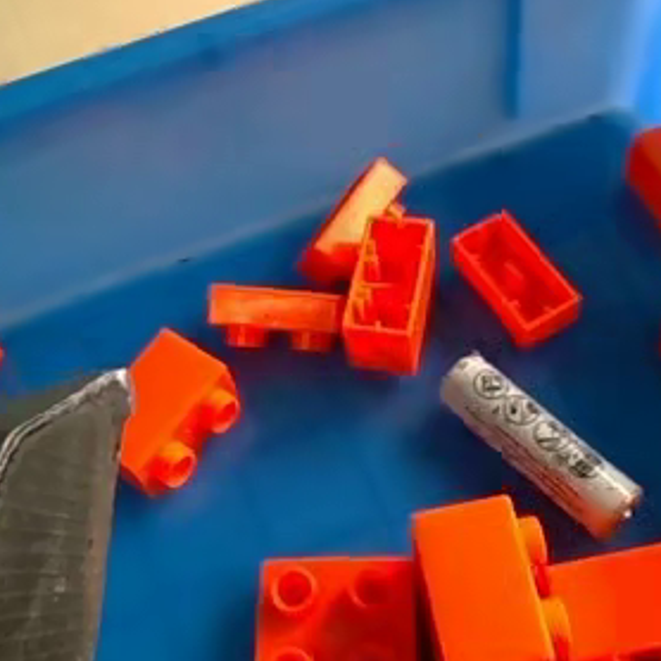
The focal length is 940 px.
What does the battery measure across (inches)? Reply in plain English. Answer: About 0.5 inches, judging by the image.
What's the biggest dimension of the battery (inches)? Reply in plain English. Answer: Somewhere around 1.8 inches.
Say the depth of the battery. Report lengths in inches. Reply in plain English. Answer: Maybe 7.4 inches.
